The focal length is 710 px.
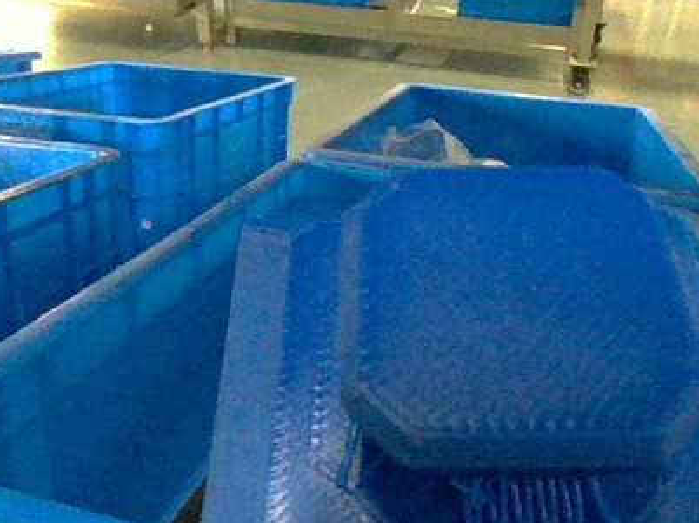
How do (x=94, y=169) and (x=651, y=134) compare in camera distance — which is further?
(x=651, y=134)

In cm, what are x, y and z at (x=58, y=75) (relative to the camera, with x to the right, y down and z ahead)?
(-41.0, -26.3, 101.6)

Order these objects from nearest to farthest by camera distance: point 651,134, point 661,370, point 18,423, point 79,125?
point 661,370
point 18,423
point 79,125
point 651,134

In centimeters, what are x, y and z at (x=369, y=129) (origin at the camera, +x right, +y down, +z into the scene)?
(2.3, -14.6, 78.2)

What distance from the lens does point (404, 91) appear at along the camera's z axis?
3.159ft

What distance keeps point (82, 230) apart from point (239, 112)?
1.195 ft

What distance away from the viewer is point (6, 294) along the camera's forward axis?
0.487 m

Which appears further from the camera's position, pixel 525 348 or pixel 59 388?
pixel 59 388

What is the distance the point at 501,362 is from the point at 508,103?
965 mm

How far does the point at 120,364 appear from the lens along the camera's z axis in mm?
347

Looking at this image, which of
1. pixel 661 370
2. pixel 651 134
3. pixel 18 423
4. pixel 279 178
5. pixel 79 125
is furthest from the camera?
pixel 651 134

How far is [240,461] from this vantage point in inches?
2.48

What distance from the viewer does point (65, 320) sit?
305 millimetres

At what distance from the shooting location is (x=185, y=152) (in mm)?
755

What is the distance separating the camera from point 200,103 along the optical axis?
108.4cm

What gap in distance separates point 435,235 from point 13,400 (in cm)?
25.7

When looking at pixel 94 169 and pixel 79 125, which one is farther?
pixel 79 125

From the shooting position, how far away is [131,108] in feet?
3.688

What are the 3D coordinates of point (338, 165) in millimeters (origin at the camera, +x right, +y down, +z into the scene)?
(-9, -79, 585)

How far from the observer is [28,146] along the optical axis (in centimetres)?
60.2

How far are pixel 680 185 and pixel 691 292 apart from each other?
2.089 feet

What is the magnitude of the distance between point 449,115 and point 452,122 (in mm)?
11
